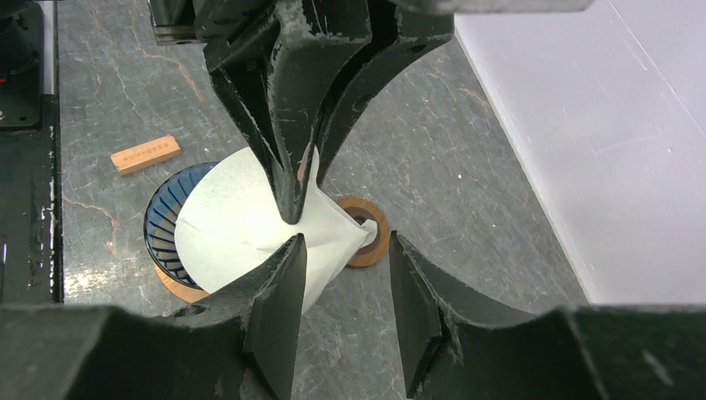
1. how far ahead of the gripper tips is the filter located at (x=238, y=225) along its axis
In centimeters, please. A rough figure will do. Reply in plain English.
Projected onto the approach axis, the distance from the fingertips to the filter located at (x=238, y=225) comes to 3 centimeters.
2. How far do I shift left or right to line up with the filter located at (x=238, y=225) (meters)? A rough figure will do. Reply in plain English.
The sideways correction needed to align the end effector with the filter located at (x=238, y=225) is 0.06 meters to the left.
